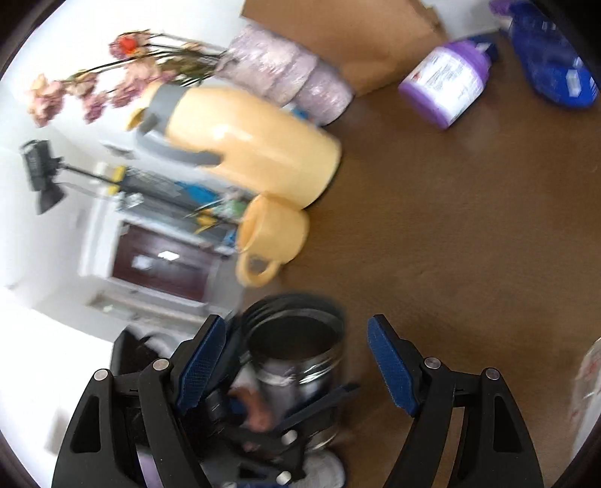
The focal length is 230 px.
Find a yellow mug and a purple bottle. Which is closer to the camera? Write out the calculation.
Yellow mug: at (272, 229), depth ~ 32.3 cm
Purple bottle: at (426, 88), depth ~ 13.6 cm
Depths: 13.6 < 32.3
Closer to the camera: purple bottle
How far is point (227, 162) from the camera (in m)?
0.284
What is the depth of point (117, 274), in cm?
276.3
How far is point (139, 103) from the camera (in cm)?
20.8
